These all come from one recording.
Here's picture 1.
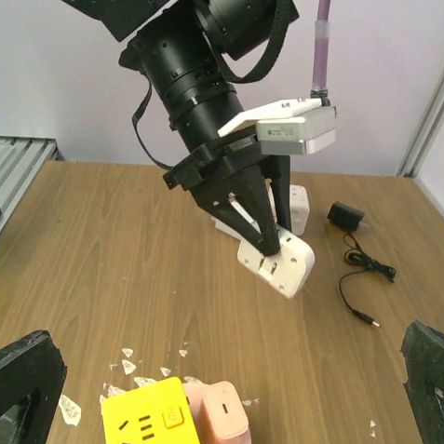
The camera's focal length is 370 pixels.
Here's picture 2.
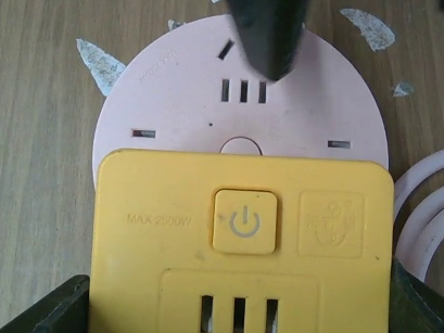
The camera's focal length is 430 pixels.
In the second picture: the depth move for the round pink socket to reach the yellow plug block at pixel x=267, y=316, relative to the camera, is closer
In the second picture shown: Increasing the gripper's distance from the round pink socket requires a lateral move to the right.
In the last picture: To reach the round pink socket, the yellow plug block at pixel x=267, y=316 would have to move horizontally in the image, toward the left.
